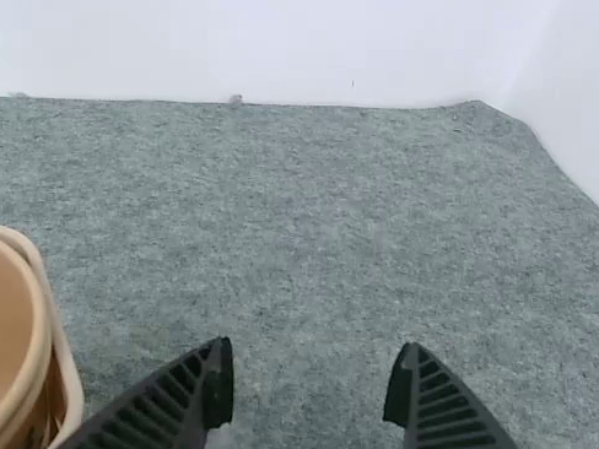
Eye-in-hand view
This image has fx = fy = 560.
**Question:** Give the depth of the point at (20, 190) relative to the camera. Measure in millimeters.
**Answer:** 380 millimeters, roughly.

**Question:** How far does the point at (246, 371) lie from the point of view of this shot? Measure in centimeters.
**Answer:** I'd say 30.2 centimeters.

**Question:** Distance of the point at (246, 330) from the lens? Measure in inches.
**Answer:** Depth: 12.7 inches.

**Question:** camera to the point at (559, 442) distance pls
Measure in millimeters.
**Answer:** Roughly 305 millimeters from the viewpoint.

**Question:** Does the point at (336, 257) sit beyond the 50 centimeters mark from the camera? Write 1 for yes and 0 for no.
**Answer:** 0

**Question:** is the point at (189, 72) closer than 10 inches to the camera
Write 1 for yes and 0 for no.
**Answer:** 0

